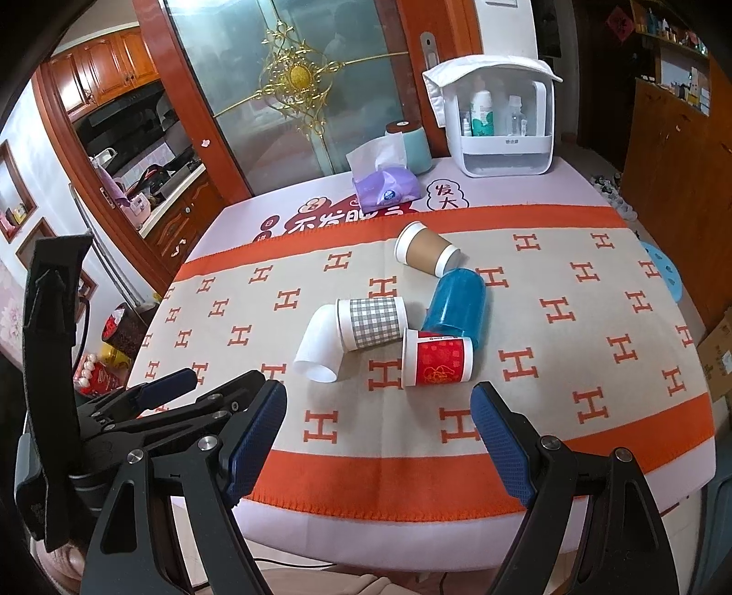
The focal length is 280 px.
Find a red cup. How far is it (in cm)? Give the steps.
Pixel: (433, 358)
Edge pixels: (437, 335), (437, 384)
Size in pixels = 384 - 335 = 49 px
Real size ≈ 5.7 cm
Depth = focal length × real size / size in pixels = 280 × 5.7 / 49 = 32.6 cm
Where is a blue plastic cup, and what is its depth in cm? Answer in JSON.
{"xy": [456, 311], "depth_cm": 33.5}
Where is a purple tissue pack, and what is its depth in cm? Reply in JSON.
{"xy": [390, 186], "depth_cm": 57.6}
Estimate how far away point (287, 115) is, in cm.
66.7
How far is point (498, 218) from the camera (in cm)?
51.3
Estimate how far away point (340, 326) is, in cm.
35.1
